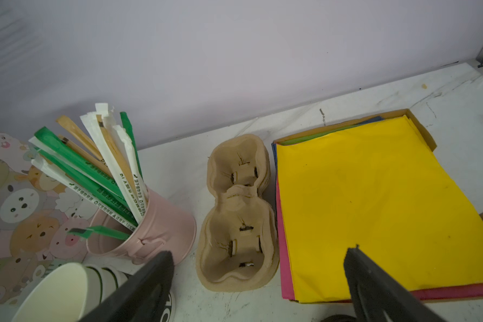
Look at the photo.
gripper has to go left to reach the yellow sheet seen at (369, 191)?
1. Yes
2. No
2
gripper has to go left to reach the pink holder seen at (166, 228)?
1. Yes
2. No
1
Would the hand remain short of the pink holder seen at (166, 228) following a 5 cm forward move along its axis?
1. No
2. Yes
2
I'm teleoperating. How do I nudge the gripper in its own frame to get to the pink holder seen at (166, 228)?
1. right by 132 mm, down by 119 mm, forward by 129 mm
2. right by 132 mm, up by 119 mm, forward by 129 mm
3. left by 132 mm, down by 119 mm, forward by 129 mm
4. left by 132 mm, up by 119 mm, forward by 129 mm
3
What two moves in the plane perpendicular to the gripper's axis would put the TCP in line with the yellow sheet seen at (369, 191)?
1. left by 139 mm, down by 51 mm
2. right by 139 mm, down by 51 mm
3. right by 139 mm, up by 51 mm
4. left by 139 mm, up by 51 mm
2
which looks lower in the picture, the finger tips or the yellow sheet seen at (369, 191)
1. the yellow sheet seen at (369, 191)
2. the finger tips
2
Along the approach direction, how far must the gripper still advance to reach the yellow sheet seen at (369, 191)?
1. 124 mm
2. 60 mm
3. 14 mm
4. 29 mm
1
